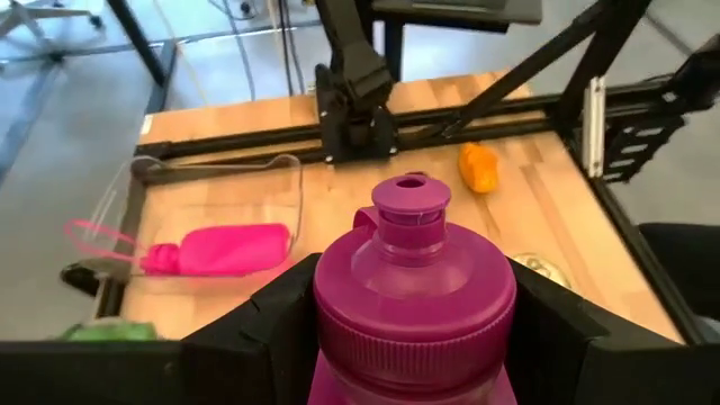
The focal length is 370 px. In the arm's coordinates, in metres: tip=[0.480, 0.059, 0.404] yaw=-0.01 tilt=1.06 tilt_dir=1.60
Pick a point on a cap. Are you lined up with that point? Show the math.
Cap: at (329, 326)
Going straight down, the gripper lands at: (397, 268)
Error right in the picture ≈ -0.018 m
Error up in the picture ≈ -0.021 m
Picture right, in the arm's axes = (cos(yaw), sin(yaw)) = (cos(-0.01), sin(-0.01)) = (1.000, -0.010)
Picture up, in the arm's axes = (-sin(yaw), cos(yaw)) = (0.010, 1.000)
Move = error right × picture right + error up × picture up = -0.018 × (1.000, -0.010) + (-0.021) × (0.010, 1.000) = (-0.018, -0.021) m
New position = tip + move = (0.480, 0.059) + (-0.018, -0.021) = (0.462, 0.038) m
Length of the move = √((-0.018)² + (-0.021)²) = 0.028 m
Lined up (within 0.02 m)? 0.028 ≥ 0.02, so no
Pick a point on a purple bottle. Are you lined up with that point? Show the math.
Purple bottle: at (412, 302)
Going straight down, the gripper lands at: (397, 268)
Error right in the picture ≈ 0.003 m
Error up in the picture ≈ -0.016 m
Picture right, in the arm's axes = (cos(yaw), sin(yaw)) = (cos(-0.01), sin(-0.01)) = (1.000, -0.010)
Picture up, in the arm's axes = (-sin(yaw), cos(yaw)) = (0.010, 1.000)
Move = error right × picture right + error up × picture up = 0.003 × (1.000, -0.010) + (-0.016) × (0.010, 1.000) = (0.003, -0.016) m
New position = tip + move = (0.480, 0.059) + (0.003, -0.016) = (0.483, 0.043) m
Length of the move = √(0.003² + (-0.016)²) = 0.016 m
Lined up (within 0.02 m)? 0.016 < 0.02, so yes
